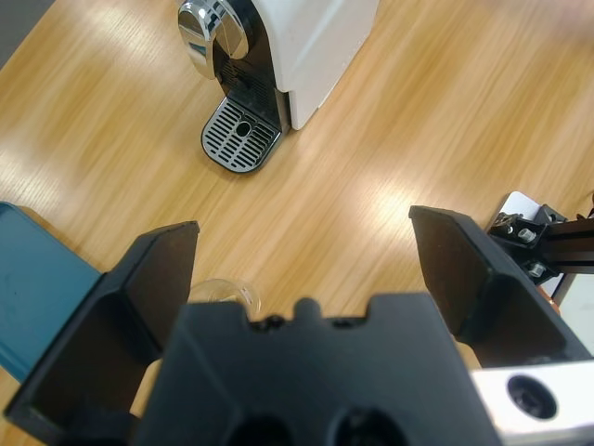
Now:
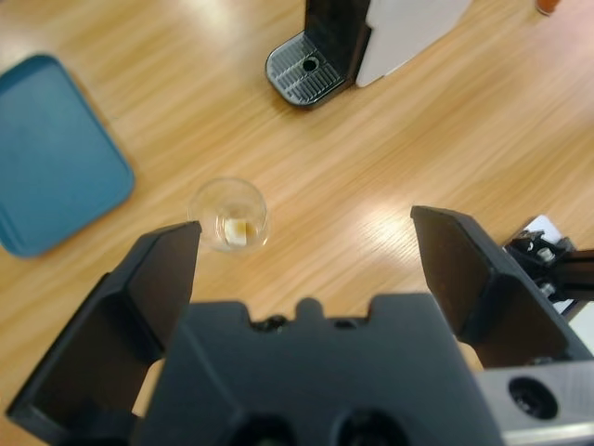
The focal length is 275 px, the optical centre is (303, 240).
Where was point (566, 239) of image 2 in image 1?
[544, 207]
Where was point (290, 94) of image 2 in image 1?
[234, 165]
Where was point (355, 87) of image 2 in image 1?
[294, 131]
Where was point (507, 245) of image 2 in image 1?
[488, 233]
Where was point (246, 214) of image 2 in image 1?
[234, 289]
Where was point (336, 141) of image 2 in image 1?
[294, 189]
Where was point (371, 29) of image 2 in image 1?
[286, 92]
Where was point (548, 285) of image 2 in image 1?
[537, 265]
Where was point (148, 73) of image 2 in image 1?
[98, 187]
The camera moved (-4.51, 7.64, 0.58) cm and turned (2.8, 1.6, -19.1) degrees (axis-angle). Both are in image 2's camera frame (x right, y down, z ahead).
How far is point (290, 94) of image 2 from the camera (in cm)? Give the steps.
In image 1: (234, 165)
Lens distortion: small
With the camera's turn undone = (234, 165) rotated by (-2.8, -1.6, 19.1) degrees = (253, 159)
Shift in y = 159 - 94 = 65 px
Pixels from centre = 159 - 240 = -81 px
Depth = (focal length * move down - pixels from centre * move ahead) / shift = (275 * 7.64 - (-81) * 0.58) / 65 = (2101 - (-46.98)) / 65 = 2147.98 / 65 = 33.0 cm
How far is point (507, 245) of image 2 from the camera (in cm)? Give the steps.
In image 1: (488, 233)
Lens distortion: small
With the camera's turn undone = (488, 233) rotated by (-2.8, -1.6, 19.1) degrees = (468, 305)
Shift in y = 305 - 245 = 60 px
Pixels from centre = 305 - 240 = 65 px
Depth = (focal length * move down - pixels from centre * move ahead) / shift = (275 * 7.64 - 65 * 0.58) / 60 = (2101 - 37.7) / 60 = 2063.3 / 60 = 34.4 cm
